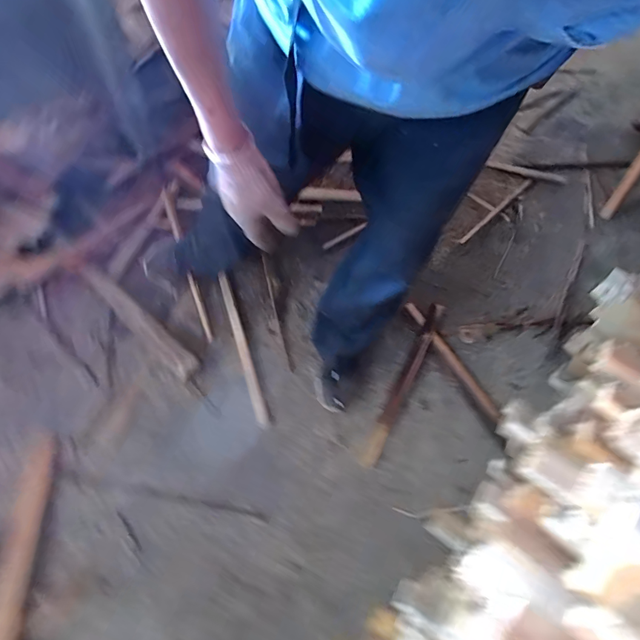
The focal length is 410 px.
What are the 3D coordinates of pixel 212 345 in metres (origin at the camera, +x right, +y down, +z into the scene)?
(-0.290, 0.068, 1.094)

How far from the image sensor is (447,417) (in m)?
1.08

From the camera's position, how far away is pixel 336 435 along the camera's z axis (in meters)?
1.02

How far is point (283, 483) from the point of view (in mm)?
945

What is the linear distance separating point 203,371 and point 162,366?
4.17 inches

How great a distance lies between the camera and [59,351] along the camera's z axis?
1.04 meters

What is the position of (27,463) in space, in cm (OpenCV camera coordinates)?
(-65.4, 32.0, 90.7)

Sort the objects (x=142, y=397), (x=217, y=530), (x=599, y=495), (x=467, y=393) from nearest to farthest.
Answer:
1. (x=599, y=495)
2. (x=217, y=530)
3. (x=142, y=397)
4. (x=467, y=393)

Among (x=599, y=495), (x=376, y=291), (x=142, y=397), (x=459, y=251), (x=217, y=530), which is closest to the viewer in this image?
(x=599, y=495)

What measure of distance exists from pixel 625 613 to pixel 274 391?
2.784 ft

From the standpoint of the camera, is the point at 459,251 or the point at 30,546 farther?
the point at 459,251

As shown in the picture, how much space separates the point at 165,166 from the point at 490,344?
117.2 centimetres

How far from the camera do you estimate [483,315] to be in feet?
3.96

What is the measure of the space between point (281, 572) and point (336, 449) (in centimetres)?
28.6

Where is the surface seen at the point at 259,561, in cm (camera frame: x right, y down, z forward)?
(-12.7, 50.3, 84.6)

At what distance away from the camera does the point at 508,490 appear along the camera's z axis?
60.3 centimetres

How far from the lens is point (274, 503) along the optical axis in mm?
919

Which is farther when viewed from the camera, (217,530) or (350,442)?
(350,442)

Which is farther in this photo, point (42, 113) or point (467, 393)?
point (42, 113)

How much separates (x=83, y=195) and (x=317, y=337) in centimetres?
84.4

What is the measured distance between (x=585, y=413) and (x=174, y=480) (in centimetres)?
82.6

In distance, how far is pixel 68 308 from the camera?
42.82 inches

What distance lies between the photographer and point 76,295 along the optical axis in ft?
3.63
